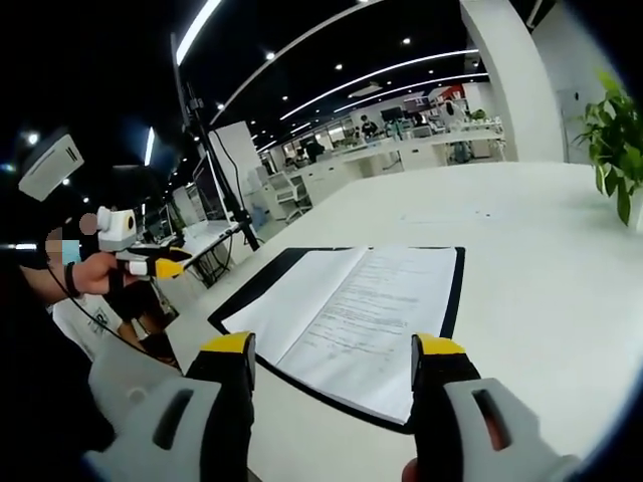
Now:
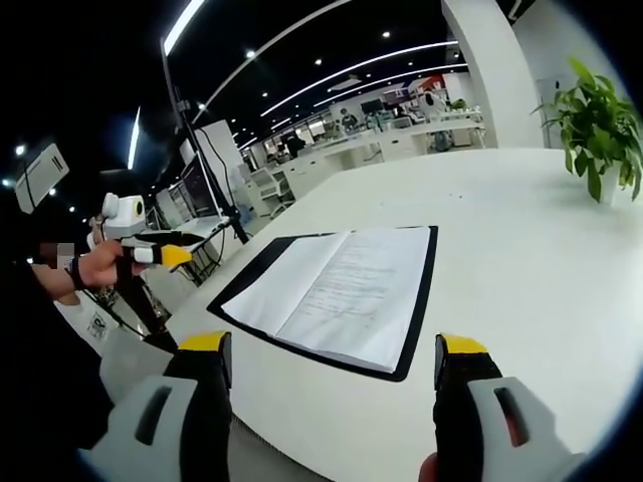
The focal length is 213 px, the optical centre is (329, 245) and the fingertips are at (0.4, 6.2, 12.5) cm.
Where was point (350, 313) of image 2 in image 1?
[362, 350]
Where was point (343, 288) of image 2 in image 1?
[355, 318]
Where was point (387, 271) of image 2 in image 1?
[407, 300]
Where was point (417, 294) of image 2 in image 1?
[441, 329]
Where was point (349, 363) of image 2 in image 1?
[357, 408]
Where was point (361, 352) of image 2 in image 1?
[371, 399]
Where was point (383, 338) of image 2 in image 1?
[398, 385]
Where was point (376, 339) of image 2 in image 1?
[391, 386]
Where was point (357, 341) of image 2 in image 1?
[368, 385]
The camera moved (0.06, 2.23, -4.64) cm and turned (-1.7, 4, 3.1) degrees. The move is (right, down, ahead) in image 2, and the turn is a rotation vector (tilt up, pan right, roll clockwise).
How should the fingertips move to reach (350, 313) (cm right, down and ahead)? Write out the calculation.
In image 1: (362, 350)
Lens distortion: too large to triangulate
Estimated depth ≈ 28.8 cm
Right of the camera ≈ 2.9 cm
Down from the camera ≈ 9.5 cm
Offset = (right, down, depth) - fingertips = (2.9, 9.5, 28.8) - (0.4, 6.2, 12.5) = (2.5, 3.3, 16.3) cm
Between the fingers? no
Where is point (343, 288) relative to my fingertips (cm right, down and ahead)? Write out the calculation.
In image 1: (355, 318)
Lens distortion: too large to triangulate
Estimated depth ≈ 34.1 cm
Right of the camera = (x - centre x) × depth / focal length = (343 - 329) × 34.1 / 213 = 2.2 cm
Down from the camera = (y - centre y) × depth / focal length = (288 - 245) × 34.1 / 213 = 6.9 cm
Offset = (right, down, depth) - fingertips = (2.2, 6.9, 34.1) - (0.4, 6.2, 12.5) = (1.8, 0.7, 21.6) cm
Between the fingers? no
